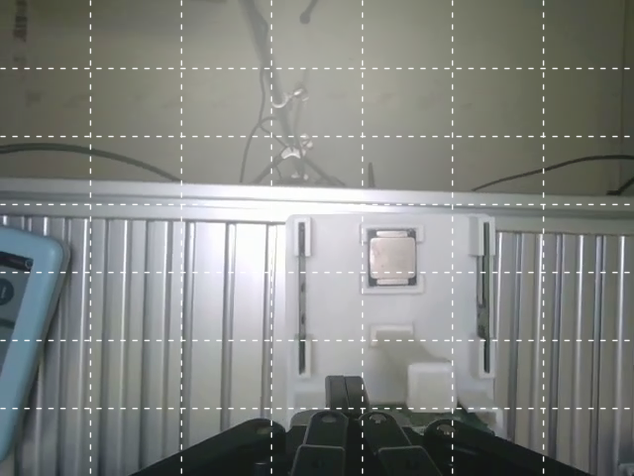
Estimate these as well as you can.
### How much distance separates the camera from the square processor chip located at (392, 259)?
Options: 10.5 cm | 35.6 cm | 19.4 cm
35.6 cm

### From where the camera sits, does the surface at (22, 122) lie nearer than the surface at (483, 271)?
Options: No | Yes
No

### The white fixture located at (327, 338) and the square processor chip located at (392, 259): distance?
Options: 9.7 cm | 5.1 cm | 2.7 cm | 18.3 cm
9.7 cm

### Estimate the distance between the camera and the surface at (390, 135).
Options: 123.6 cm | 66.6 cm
123.6 cm

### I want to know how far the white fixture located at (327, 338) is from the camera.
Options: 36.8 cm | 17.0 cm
36.8 cm

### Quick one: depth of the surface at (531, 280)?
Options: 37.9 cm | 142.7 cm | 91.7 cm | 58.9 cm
37.9 cm

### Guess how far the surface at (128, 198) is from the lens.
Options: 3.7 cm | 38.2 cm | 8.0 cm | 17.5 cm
38.2 cm

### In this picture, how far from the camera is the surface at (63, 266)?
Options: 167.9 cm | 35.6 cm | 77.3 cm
35.6 cm

